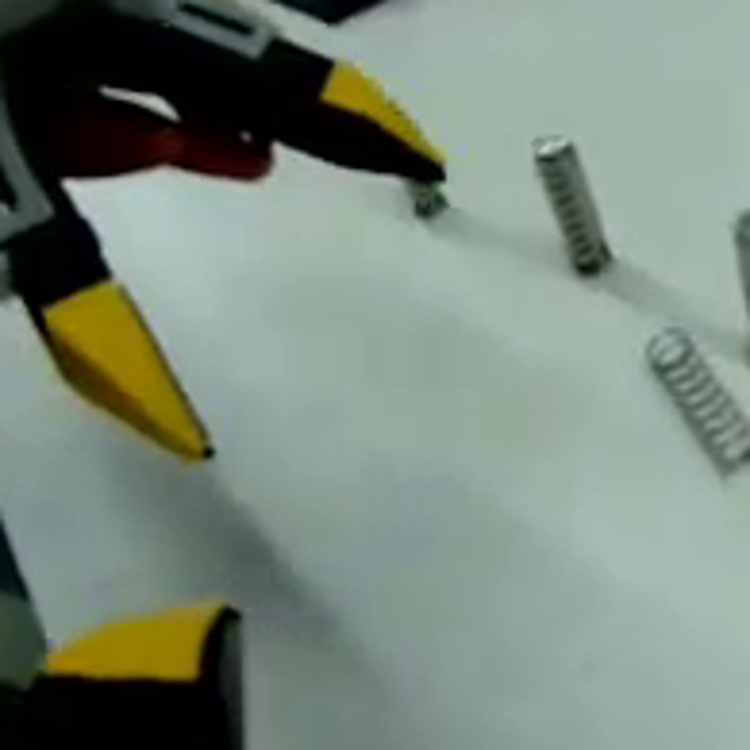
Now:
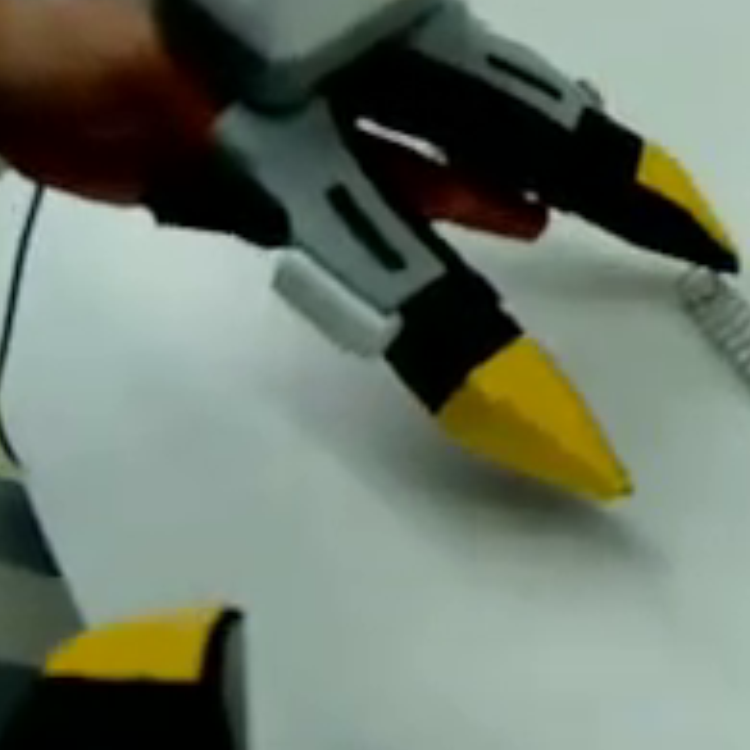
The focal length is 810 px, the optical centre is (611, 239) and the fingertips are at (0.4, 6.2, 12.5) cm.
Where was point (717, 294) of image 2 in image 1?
[687, 360]
